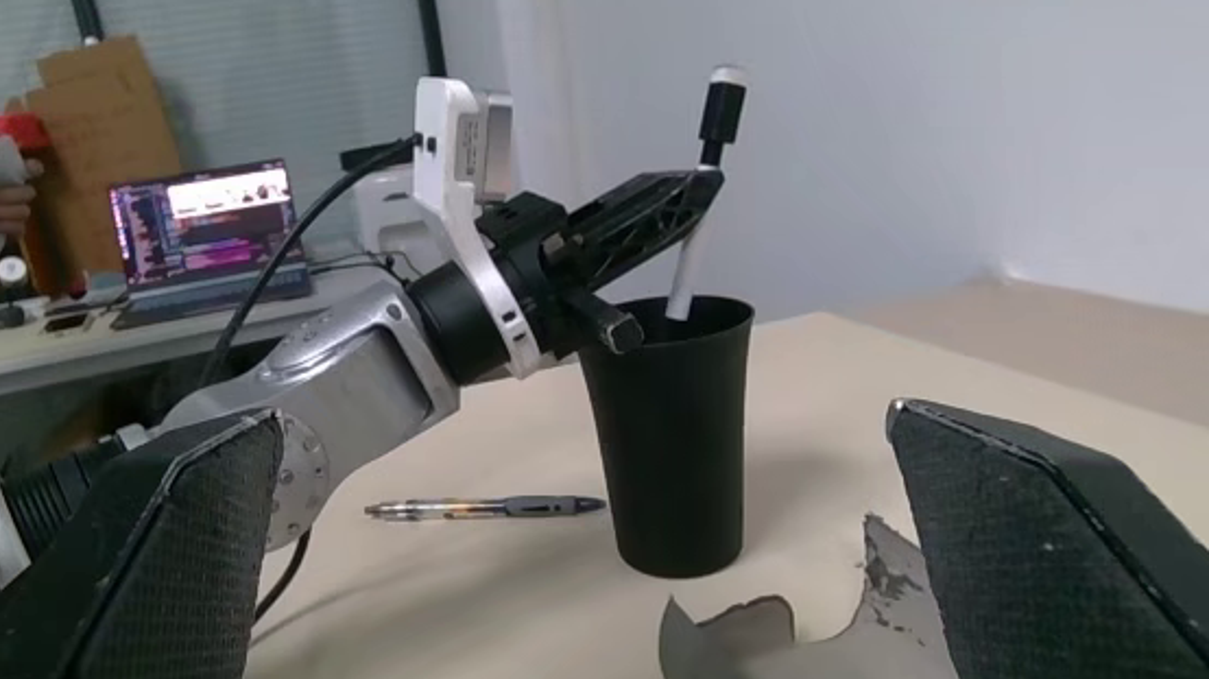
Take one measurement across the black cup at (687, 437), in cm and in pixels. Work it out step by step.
Physical span ≈ 6.5 cm
Endpoints: (599, 433), (743, 440)
Span in the image = √((743 − 599)² + (440 − 433)²) = 144 px
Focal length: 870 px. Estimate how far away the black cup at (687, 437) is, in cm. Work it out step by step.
Depth = focal length × physical span / span in the image = 870 × 6.5 / 144 = 39.3 cm
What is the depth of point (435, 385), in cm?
34.8
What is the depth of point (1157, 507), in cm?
6.9
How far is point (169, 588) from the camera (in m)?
0.07
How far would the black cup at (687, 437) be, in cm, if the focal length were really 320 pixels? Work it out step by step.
Depth = focal length × physical span / span in the image = 320 × 6.5 / 144 = 14.4 cm
